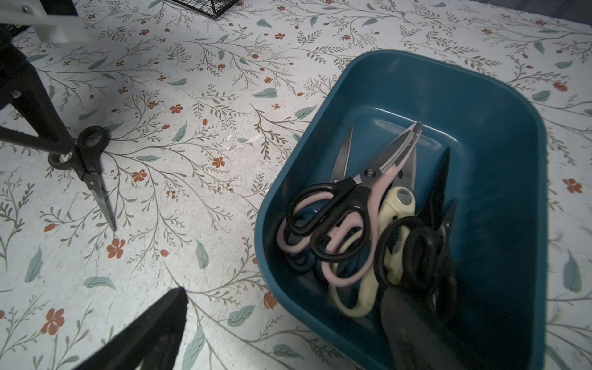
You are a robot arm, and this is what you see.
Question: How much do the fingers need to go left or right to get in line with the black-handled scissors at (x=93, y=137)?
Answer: Just about 9.6 in to the left.

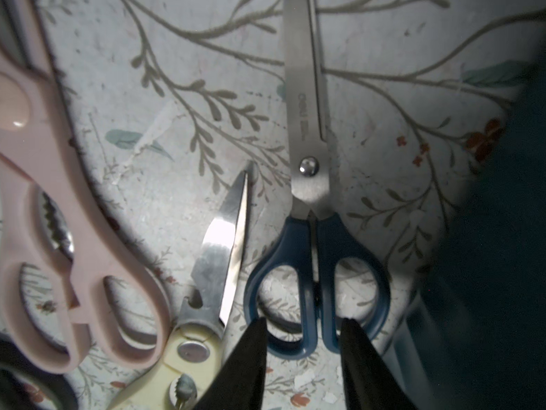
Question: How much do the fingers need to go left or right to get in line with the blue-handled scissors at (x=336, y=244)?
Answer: Just about 0.5 in to the right.

